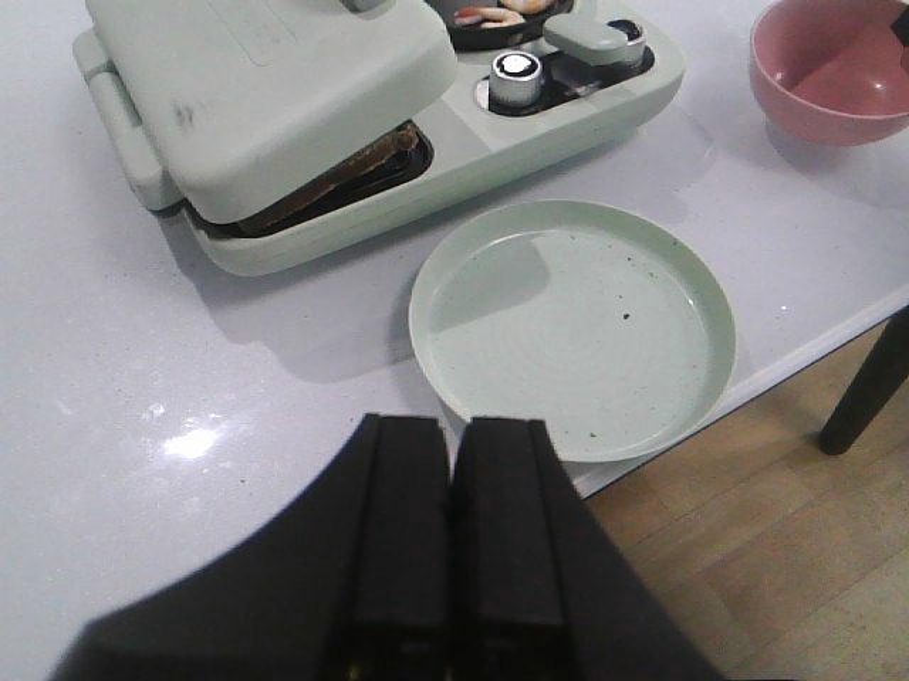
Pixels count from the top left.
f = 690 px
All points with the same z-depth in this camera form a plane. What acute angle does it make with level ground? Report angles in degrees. 34
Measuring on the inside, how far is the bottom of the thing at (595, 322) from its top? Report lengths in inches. 0.6
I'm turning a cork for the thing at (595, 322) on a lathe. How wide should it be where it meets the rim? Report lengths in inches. 6.5
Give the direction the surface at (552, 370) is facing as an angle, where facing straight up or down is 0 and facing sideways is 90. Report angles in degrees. 0
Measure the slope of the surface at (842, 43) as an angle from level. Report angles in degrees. 69
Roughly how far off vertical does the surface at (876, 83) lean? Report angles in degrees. 48
